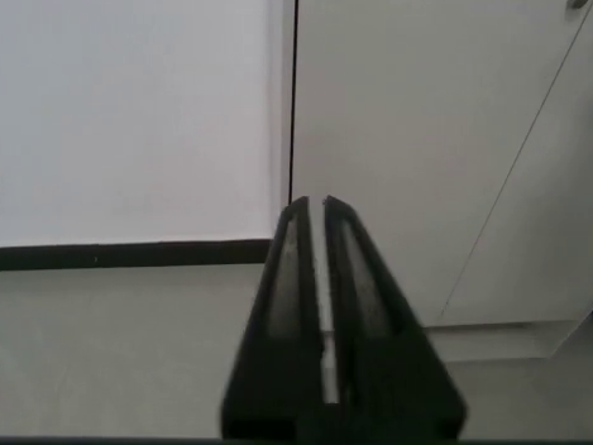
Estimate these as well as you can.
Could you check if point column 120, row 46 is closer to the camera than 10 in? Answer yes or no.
no

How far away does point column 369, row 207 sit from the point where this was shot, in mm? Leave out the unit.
424

